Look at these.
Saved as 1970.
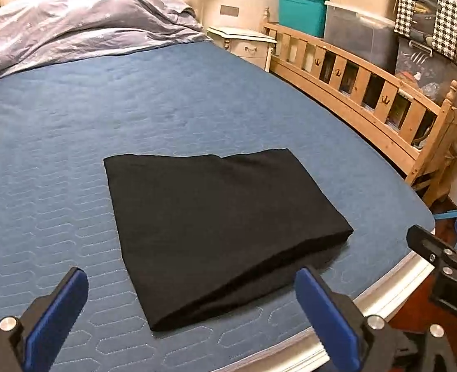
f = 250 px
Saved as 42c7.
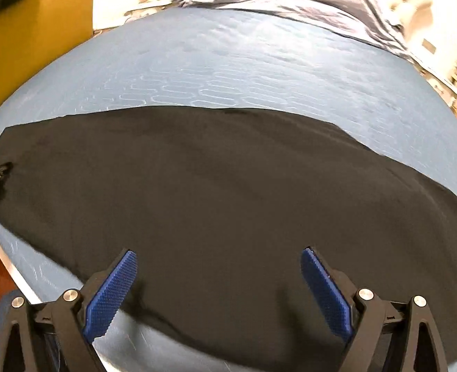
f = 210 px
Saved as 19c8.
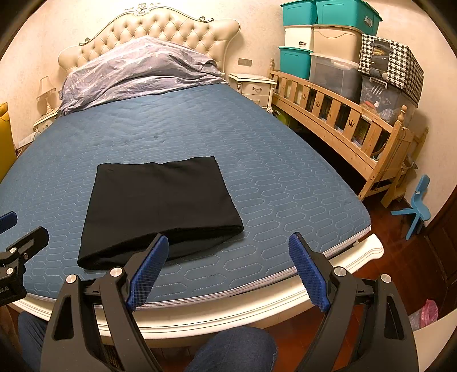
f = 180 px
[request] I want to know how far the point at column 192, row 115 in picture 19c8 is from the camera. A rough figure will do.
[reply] 70 centimeters
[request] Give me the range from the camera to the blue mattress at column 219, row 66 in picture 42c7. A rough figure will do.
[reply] 35 centimeters
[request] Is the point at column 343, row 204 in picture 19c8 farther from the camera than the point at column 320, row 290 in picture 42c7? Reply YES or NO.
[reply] YES
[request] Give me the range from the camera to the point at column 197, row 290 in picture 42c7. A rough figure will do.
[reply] 13 centimeters
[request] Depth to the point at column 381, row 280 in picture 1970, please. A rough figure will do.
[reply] 31 centimeters
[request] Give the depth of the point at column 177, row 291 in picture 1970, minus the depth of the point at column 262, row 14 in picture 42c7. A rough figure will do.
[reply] -55 centimeters
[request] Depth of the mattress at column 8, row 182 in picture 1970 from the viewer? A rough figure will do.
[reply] 33 centimeters
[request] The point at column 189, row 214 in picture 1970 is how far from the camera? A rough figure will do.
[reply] 33 centimeters
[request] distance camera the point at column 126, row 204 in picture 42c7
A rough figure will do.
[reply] 17 centimeters
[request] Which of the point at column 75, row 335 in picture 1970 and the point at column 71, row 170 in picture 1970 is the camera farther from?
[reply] the point at column 71, row 170 in picture 1970
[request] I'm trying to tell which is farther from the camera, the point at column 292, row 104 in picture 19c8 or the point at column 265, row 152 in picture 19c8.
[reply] the point at column 292, row 104 in picture 19c8
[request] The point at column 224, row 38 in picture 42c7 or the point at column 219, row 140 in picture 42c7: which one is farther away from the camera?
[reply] the point at column 224, row 38 in picture 42c7
